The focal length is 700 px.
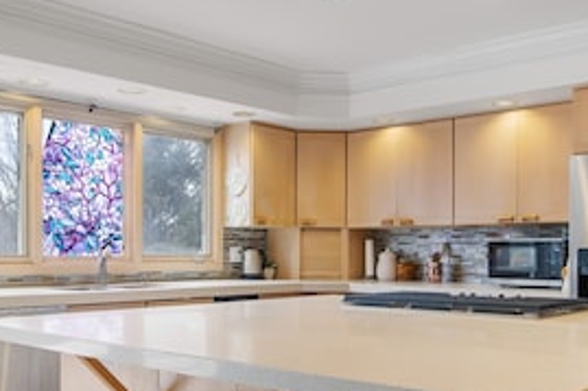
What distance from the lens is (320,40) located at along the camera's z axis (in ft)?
14.0

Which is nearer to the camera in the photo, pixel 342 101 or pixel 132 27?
pixel 132 27

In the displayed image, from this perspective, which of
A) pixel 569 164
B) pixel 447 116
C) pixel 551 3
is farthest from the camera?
pixel 447 116

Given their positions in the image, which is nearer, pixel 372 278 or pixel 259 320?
pixel 259 320

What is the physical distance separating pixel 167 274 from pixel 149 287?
24.6 inches

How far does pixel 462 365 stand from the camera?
4.04 feet

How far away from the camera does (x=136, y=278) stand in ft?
15.9

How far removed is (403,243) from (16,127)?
287 centimetres

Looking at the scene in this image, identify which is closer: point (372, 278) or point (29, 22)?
point (29, 22)

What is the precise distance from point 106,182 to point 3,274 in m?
0.93

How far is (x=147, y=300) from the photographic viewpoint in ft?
13.4

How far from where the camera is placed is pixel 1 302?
11.6ft

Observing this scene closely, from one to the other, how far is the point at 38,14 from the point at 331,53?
5.69 ft

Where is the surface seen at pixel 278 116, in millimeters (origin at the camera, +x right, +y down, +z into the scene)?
(-95, -552, 5065)

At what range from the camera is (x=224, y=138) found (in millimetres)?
5434

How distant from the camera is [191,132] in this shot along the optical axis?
5.29m

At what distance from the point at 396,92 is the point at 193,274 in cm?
199

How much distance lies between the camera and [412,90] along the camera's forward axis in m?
4.76

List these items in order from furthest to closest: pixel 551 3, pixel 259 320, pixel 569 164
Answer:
pixel 569 164
pixel 551 3
pixel 259 320

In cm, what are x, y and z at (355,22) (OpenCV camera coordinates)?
(35, -94, 391)

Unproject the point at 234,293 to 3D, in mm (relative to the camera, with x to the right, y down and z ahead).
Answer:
(-379, 655, 4631)

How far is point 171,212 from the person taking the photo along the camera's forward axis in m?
5.21

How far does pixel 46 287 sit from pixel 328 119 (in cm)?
223
